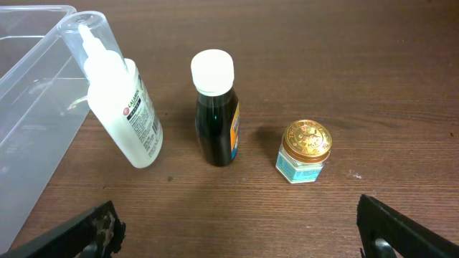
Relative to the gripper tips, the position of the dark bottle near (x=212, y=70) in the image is higher.
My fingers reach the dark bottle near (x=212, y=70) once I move 0.4 inches left, 1.6 inches up and 3.6 inches forward.
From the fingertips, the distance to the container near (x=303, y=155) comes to 4.3 inches.
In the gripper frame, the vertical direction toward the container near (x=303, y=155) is down.
